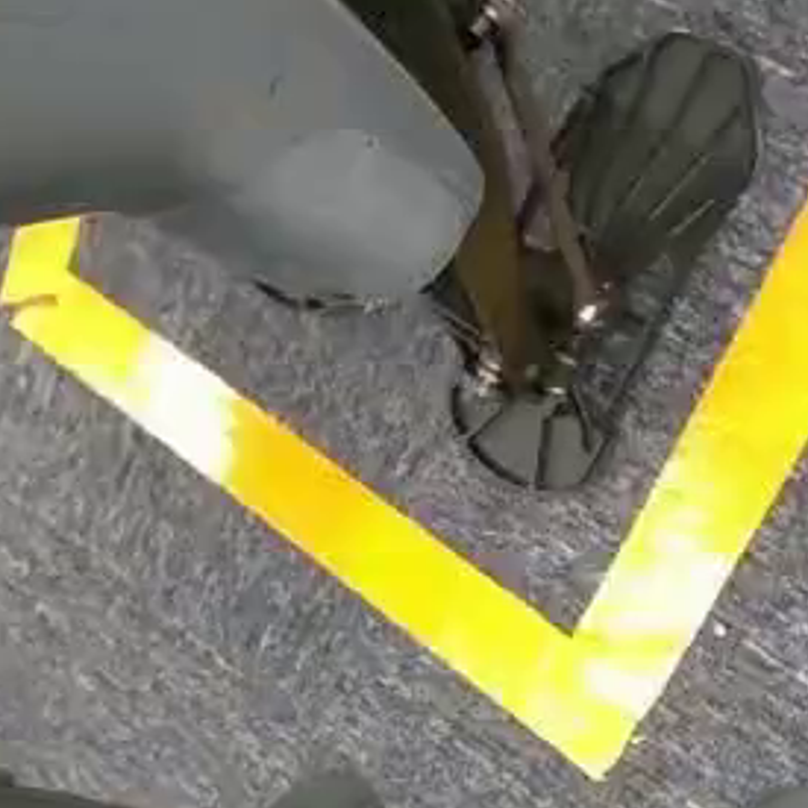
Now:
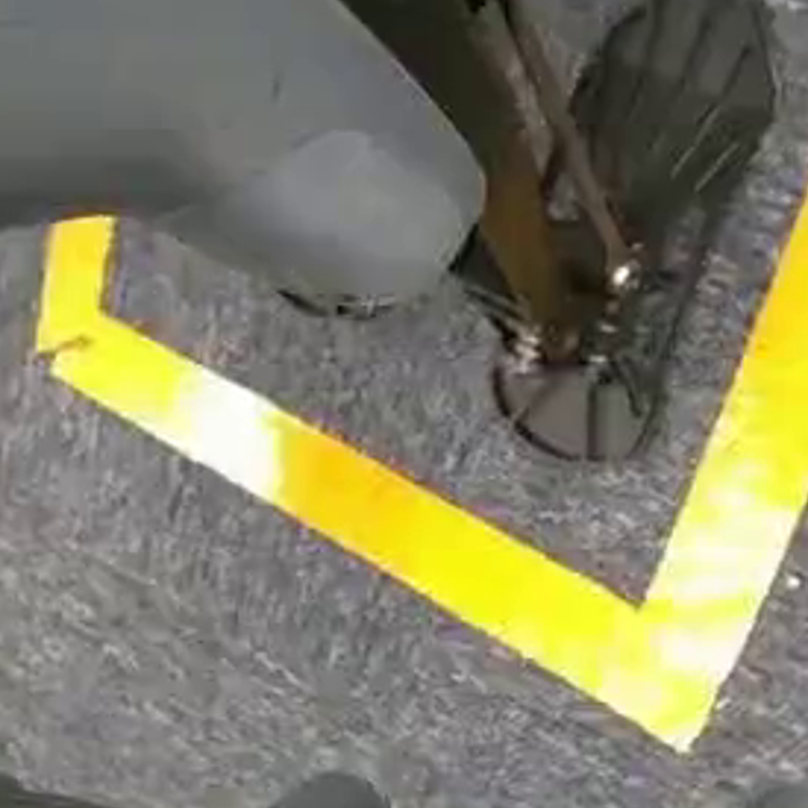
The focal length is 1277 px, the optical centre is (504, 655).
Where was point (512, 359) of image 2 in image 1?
[472, 380]
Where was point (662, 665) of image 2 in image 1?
[586, 693]
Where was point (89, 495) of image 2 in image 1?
[38, 451]
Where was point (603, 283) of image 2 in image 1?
[570, 317]
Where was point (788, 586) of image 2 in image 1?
[715, 633]
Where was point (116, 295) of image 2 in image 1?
[87, 257]
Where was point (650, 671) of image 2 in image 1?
[573, 698]
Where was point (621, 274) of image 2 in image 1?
[588, 312]
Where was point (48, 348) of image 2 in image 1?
[13, 300]
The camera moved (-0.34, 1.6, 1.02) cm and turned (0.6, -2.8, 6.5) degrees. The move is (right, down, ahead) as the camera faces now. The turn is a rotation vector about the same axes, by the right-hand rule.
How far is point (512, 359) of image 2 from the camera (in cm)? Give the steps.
Same point in image 1: (472, 380)
Lens distortion: small
Without the rotation = (472, 380) rotated by (-0.6, 2.8, -6.5) degrees = (504, 396)
Disparity in y = 396 - 359 = 37 px
Pixels from centre = 396 - 655 = -259 px
Depth = (focal length * move down - pixels from centre * move ahead) / disparity = (1277 * 1.6 - (-259) * 1.02) / 37 = (2043.2 - (-264.18)) / 37 = 2307.38 / 37 = 62.4 cm
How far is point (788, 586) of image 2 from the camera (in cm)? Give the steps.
Same point in image 1: (715, 633)
Lens distortion: small
Without the rotation = (715, 633) rotated by (-0.6, 2.8, -6.5) degrees = (776, 619)
Disparity in y = 619 - 586 = 33 px
Pixels from centre = 619 - 655 = -36 px
Depth = (focal length * move down - pixels from centre * move ahead) / disparity = (1277 * 1.6 - (-36) * 1.02) / 33 = (2043.2 - (-36.72)) / 33 = 2079.92 / 33 = 63.0 cm
